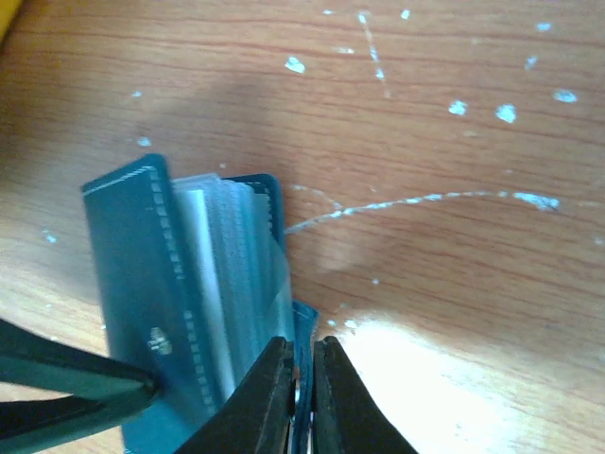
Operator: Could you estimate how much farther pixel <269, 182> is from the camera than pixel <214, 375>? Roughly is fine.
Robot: 2 centimetres.
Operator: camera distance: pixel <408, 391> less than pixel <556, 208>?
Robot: No.
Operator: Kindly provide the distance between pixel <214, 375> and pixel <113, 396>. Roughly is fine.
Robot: 4 centimetres.
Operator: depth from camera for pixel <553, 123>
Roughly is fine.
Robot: 10 centimetres.
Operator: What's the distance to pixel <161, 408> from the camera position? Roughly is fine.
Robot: 12 centimetres.
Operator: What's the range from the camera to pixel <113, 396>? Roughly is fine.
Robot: 11 centimetres.
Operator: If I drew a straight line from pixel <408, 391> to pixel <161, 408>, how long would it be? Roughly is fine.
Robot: 8 centimetres.
